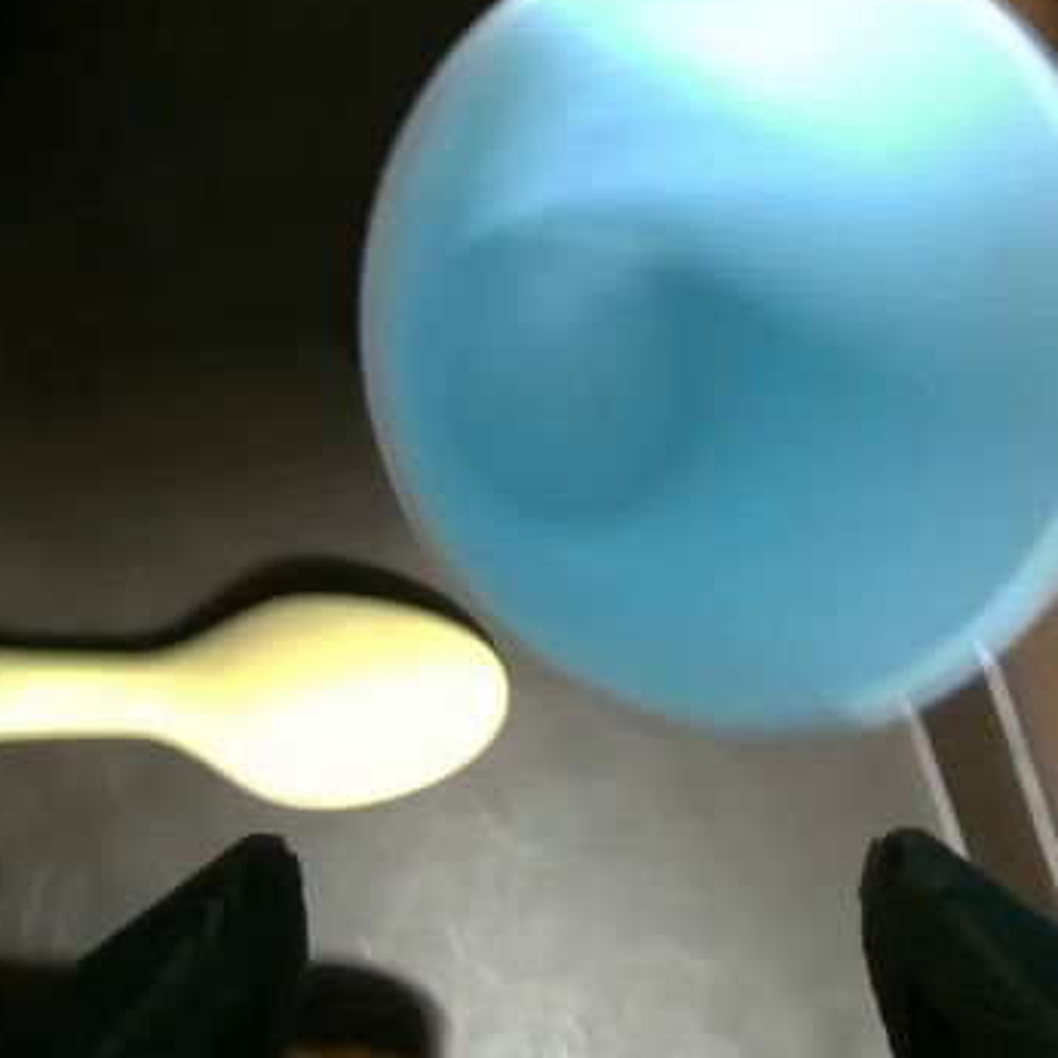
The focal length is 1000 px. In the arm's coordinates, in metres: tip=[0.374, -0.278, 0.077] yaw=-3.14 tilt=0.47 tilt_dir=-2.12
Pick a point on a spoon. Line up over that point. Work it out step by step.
Spoon: at (332, 697)
Where the gripper would land: (453, 707)
Error right in the image ≈ -0.019 m
Error up in the image ≈ 0.003 m
Image right, in the arm's axes = (cos(yaw), sin(yaw)) = (cos(-3.14), sin(-3.14)) = (-1.000, -0.002)
Image up, in the arm's axes = (-sin(yaw), cos(yaw)) = (0.002, -1.000)
Move = error right × image right + error up × image up = -0.019 × (-1.000, -0.002) + 0.003 × (0.002, -1.000) = (0.019, -0.003) m
Target = tip + move = (0.374, -0.278) + (0.019, -0.003) = (0.393, -0.281) m
Length of the move = √(0.019² + (-0.003)²) = 0.019 m
Lined up before moving (within 0.02 m)? 0.019 < 0.02, so yes
